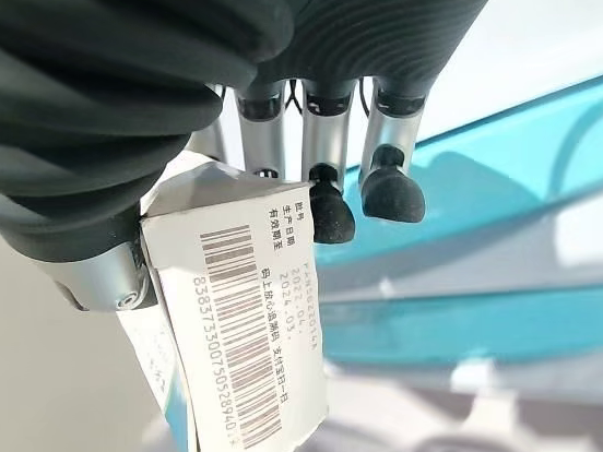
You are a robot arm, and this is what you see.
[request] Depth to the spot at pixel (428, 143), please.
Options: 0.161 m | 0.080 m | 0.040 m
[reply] 0.161 m
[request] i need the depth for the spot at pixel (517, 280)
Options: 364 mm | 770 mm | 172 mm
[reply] 172 mm
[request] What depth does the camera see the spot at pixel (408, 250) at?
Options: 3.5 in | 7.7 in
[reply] 7.7 in
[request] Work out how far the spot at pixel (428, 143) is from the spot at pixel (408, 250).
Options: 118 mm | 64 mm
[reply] 64 mm
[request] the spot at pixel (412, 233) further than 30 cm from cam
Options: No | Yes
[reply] No
